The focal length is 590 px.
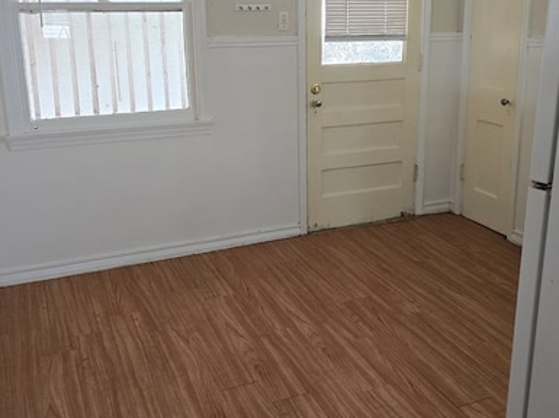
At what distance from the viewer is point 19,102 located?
322cm

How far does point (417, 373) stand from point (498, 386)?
33 centimetres

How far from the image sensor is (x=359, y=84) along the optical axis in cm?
402

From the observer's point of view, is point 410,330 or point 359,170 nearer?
point 410,330

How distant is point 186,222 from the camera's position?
3770mm

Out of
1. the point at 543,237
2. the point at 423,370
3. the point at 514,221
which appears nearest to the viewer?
the point at 543,237

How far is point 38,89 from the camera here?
326cm

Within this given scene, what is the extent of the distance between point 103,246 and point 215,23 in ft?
4.91

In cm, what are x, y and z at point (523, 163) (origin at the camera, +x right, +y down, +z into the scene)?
(160, -30, 375)

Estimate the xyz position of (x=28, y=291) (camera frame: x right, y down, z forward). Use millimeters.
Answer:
(-1389, 446, 3389)

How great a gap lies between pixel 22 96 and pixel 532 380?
288cm

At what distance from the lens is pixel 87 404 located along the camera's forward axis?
8.07 feet

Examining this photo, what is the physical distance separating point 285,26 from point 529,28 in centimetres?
153

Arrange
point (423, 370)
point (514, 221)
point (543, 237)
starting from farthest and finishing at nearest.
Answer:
point (514, 221) > point (423, 370) > point (543, 237)

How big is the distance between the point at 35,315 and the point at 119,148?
1012mm

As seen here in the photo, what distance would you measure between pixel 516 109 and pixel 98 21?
8.64ft

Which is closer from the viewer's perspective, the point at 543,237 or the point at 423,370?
the point at 543,237

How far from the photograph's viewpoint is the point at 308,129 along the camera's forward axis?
394cm

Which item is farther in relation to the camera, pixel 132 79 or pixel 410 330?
pixel 132 79

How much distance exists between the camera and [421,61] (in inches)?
162

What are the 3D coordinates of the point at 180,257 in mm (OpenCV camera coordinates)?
(-617, 299, 3778)

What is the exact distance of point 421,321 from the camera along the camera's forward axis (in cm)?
298

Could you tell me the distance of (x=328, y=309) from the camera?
3.12 meters
